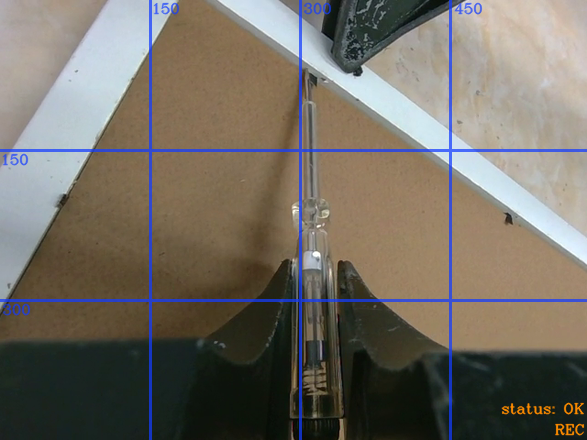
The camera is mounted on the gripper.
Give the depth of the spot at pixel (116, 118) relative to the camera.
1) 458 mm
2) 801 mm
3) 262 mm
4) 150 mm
4

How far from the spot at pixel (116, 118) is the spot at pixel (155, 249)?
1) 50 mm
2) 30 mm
1

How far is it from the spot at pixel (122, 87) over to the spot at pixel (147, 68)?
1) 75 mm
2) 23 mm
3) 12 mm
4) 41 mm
3

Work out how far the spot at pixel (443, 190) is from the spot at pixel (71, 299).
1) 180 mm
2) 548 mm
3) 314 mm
1

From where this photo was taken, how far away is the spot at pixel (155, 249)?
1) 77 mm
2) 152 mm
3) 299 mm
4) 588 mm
2

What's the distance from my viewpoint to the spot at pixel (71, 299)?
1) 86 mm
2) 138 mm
2

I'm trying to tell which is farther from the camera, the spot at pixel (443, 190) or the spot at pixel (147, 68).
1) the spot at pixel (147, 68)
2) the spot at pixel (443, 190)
2

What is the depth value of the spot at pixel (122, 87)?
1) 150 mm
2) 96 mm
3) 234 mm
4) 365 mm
1

